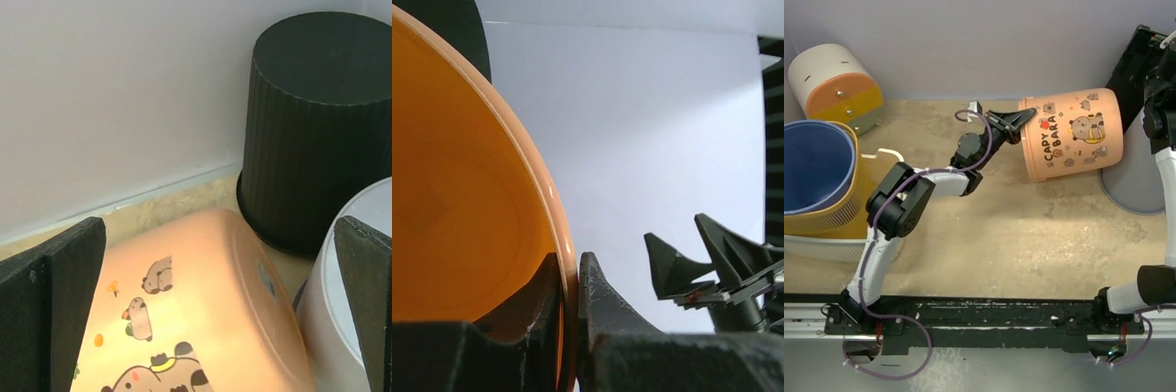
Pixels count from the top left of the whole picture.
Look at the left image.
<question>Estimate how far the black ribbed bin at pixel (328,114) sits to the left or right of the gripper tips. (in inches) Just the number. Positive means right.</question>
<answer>+4.3</answer>
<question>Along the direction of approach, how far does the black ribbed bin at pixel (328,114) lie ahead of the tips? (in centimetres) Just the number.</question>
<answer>21.7</answer>
